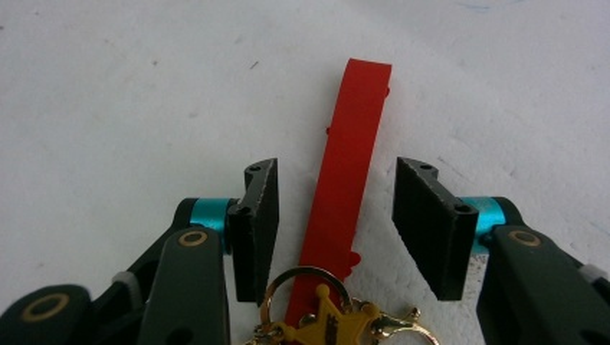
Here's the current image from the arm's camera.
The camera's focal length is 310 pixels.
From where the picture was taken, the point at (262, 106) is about 13 cm away.
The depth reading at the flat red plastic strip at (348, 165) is 11 cm.
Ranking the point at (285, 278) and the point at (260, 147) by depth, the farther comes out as the point at (260, 147).
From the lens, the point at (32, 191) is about 12 cm away.
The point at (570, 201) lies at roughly 11 cm from the camera.
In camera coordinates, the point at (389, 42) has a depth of 13 cm.
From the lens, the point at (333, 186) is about 11 cm away.
